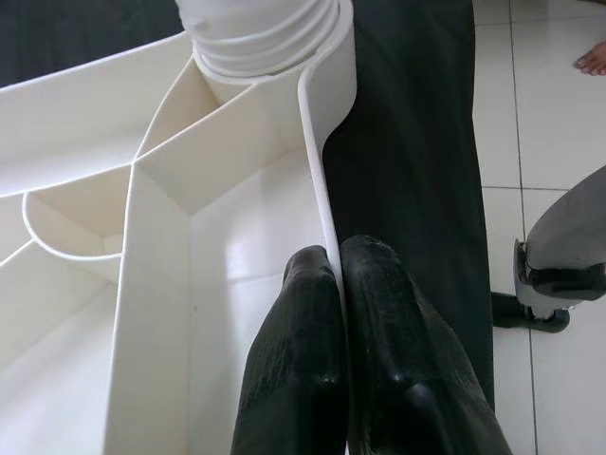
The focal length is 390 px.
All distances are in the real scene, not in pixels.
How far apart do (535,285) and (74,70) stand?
1.816 feet

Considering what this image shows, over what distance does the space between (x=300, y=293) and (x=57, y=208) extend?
0.159 meters

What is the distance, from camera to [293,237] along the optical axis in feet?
0.510

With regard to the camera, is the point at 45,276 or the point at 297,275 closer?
the point at 297,275

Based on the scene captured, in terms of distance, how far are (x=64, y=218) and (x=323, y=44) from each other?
0.142 m

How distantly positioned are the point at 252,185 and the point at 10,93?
0.149 metres

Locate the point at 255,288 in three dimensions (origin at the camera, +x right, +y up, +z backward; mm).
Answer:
(-18, -24, -152)

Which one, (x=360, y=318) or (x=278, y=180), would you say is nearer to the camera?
(x=360, y=318)

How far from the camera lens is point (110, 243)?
0.195m

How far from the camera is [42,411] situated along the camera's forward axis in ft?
0.556

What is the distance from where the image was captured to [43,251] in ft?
0.532

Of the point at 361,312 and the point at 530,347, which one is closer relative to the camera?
the point at 361,312

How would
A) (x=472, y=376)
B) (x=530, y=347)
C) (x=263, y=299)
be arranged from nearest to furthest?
(x=472, y=376), (x=263, y=299), (x=530, y=347)

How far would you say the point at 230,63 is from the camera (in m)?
0.148

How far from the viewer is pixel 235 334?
147 millimetres

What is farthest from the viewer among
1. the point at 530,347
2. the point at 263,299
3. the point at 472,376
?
the point at 530,347

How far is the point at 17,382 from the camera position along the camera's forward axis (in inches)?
7.09

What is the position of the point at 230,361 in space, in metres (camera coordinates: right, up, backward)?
(-0.027, -0.050, -0.144)

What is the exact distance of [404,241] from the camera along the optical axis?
15.7 centimetres

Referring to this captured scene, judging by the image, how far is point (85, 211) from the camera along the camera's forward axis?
0.183 metres

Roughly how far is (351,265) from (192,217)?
0.395 feet

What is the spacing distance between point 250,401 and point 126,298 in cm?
7.8

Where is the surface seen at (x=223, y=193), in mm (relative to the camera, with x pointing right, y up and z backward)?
(-37, 16, -179)
